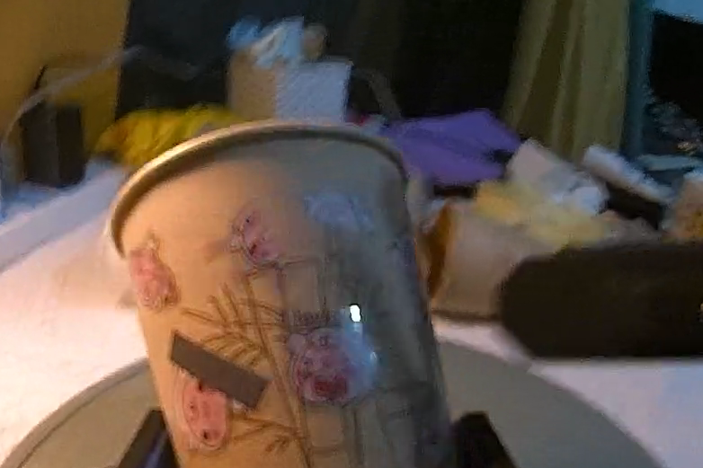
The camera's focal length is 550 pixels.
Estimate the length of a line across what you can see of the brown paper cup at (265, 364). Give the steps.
True size ≈ 5.3 cm
Endpoints: (158, 395), (429, 319)
Apparent size = √((429 - 158)² + (395 - 319)²) = 281 px
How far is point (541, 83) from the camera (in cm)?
105.9
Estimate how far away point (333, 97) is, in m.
0.547
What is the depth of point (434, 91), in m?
1.132
